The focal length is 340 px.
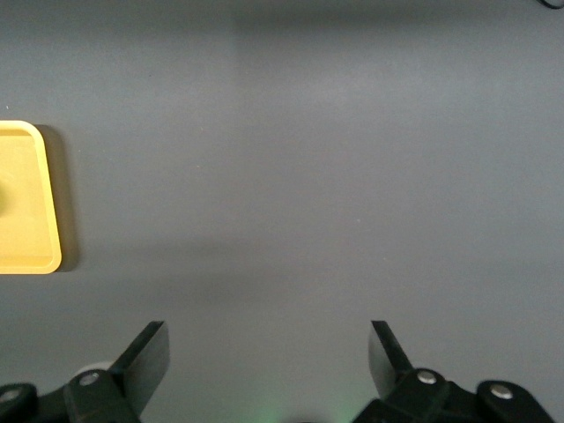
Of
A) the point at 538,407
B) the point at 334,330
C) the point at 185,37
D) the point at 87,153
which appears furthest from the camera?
the point at 334,330

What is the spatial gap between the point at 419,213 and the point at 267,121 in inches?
12.07

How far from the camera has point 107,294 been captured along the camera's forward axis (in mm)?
638

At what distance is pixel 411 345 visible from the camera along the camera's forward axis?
2.117ft

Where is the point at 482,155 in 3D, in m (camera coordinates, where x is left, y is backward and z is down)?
(-0.333, -0.569, -0.096)

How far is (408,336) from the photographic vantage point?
64.2 centimetres

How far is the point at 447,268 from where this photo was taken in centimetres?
61.2

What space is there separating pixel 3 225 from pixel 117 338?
0.293 meters

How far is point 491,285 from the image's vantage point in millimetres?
617

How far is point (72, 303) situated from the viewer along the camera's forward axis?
644mm

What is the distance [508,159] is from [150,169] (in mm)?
609

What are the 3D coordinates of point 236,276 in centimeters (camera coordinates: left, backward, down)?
(8.7, -62.4, 11.6)

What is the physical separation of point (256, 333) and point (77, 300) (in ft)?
1.134

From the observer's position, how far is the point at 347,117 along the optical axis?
1.842 ft

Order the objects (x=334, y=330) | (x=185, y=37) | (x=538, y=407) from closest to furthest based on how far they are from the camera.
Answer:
(x=538, y=407) < (x=185, y=37) < (x=334, y=330)

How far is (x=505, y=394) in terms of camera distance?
93 millimetres

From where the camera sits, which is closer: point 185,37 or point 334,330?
point 185,37

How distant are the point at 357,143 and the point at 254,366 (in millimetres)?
462

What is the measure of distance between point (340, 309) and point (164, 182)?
0.392m

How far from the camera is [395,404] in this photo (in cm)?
9.0

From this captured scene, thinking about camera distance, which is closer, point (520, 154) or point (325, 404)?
point (520, 154)

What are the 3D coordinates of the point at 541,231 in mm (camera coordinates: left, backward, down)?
(-452, -594, 32)
